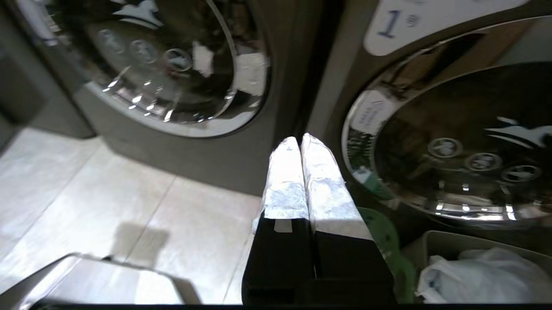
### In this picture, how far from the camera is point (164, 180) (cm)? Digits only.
104.8

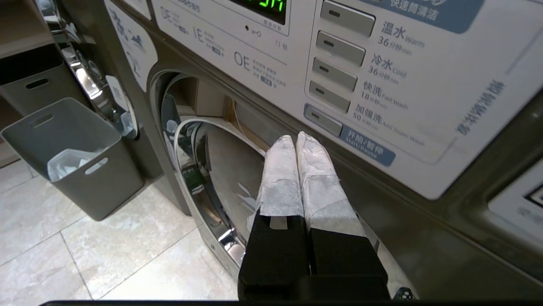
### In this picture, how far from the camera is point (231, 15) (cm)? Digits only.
18.5

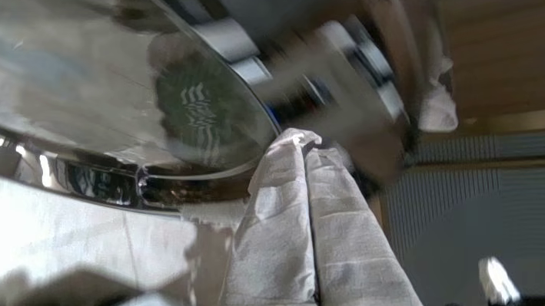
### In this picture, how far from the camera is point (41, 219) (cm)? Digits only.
90.8

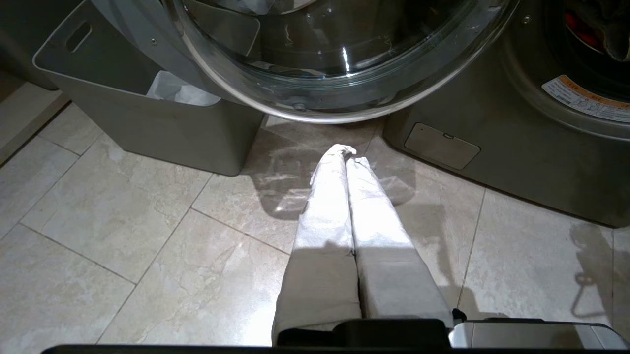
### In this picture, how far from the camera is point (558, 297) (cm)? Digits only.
75.3

